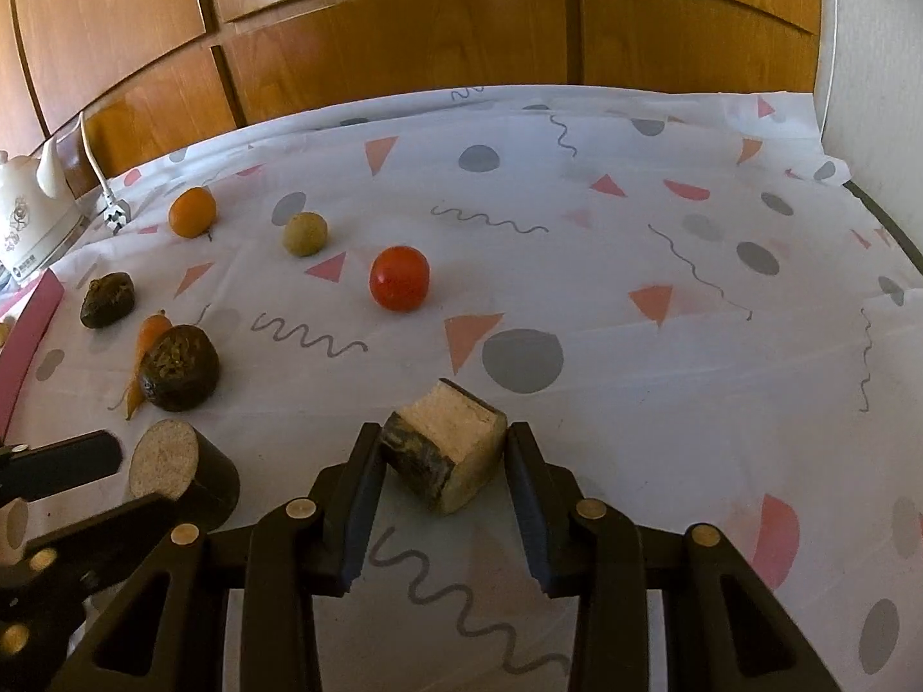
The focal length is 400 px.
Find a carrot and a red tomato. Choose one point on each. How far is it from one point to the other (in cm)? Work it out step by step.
Carrot: pixel (154, 324), depth ≈ 16.4 cm
Red tomato: pixel (401, 272), depth ≈ 16.0 cm
Offset in the image plane ≈ 13.3 cm
Depth offset = 16.4 − 16.0 = 0.4 cm
Total distance = √(offset in the image plane² + depth offset²) = √(13.3² + 0.4²) = 13.3 cm
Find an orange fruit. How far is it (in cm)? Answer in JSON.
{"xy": [193, 211], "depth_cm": 24.3}
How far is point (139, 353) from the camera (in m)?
0.155
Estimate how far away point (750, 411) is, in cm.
11.2
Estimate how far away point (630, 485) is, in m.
0.105
